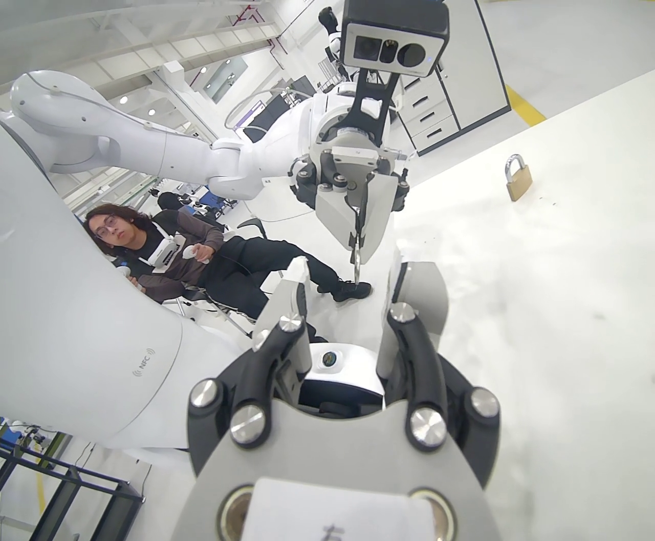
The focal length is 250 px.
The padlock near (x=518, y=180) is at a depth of 35.4 centimetres.
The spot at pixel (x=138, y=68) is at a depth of 341.0 centimetres.
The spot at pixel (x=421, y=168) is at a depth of 213.2 centimetres.
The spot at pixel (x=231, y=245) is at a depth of 119.2 centimetres.
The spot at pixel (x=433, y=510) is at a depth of 4.2 centimetres.
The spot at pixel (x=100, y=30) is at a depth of 288.5 centimetres.
